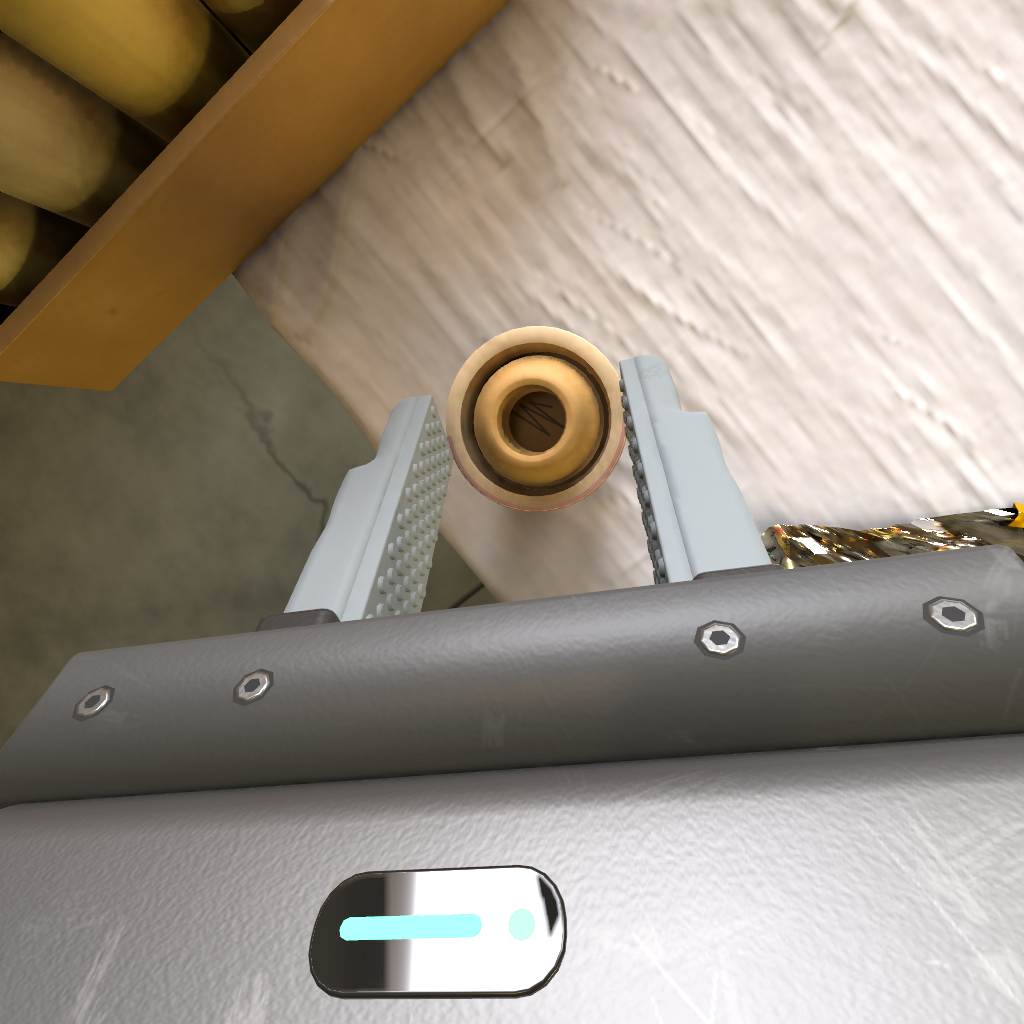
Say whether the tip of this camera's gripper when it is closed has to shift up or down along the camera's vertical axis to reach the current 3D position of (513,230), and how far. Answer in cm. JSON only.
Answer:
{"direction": "up", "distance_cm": 8.9}

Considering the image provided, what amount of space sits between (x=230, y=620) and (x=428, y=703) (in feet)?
3.95

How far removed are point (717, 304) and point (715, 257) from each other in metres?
0.02

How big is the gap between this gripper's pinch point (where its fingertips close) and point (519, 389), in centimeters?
0.7

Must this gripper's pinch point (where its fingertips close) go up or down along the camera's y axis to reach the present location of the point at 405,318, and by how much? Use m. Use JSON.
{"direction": "up", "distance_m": 0.057}

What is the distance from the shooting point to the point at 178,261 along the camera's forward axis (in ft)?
0.77

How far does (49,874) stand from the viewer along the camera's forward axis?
2.11 inches

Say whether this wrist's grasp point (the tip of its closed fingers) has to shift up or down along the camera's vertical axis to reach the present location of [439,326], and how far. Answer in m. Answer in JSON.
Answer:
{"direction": "up", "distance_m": 0.053}

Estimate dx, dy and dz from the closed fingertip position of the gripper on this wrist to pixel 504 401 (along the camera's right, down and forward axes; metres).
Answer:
(-0.007, -0.003, 0.002)

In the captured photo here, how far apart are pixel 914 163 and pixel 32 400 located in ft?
4.59

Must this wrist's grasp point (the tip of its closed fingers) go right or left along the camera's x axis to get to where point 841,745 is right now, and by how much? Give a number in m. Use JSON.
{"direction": "right", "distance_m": 0.023}

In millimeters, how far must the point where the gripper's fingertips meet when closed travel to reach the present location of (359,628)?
92

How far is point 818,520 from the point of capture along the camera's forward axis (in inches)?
9.40

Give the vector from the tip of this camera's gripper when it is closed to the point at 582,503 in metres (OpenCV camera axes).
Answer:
(0.025, 0.021, 0.101)

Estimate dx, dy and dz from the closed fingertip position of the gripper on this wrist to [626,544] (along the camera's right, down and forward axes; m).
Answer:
(0.043, 0.039, 0.100)

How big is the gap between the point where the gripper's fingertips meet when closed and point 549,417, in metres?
0.02

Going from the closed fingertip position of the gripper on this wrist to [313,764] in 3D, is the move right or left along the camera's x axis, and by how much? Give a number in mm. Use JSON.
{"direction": "left", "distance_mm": 24}

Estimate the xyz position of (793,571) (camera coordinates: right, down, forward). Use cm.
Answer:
(3.0, 0.6, 6.3)

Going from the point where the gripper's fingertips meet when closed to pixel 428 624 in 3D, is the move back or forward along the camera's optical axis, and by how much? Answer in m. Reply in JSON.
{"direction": "back", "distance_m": 0.082}

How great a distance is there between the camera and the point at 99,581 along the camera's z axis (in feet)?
3.81
